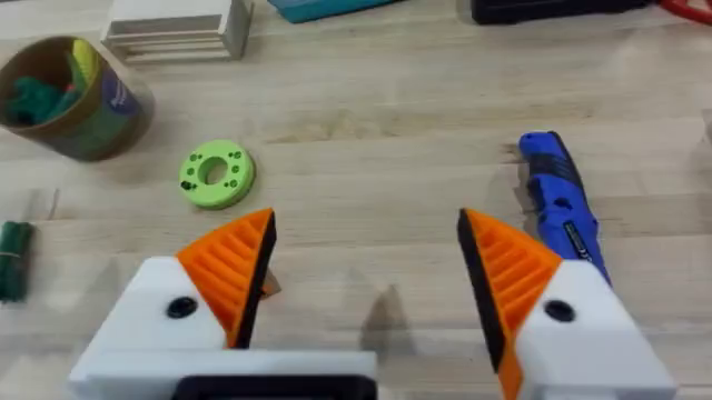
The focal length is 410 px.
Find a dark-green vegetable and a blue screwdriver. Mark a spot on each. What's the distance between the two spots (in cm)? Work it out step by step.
Dark-green vegetable: pixel (13, 261), depth ≈ 48.6 cm
Blue screwdriver: pixel (556, 200), depth ≈ 41.1 cm
Offset in the image plane ≈ 61.8 cm
Depth offset = 48.6 - 41.1 = 7.5 cm
Straight-line distance = sqrt(offset in the image plane^2 + depth offset^2) = sqrt(61.8^2 + 7.5^2) = 62.3 cm
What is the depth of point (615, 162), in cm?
45.2
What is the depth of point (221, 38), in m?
0.541
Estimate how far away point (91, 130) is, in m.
0.489
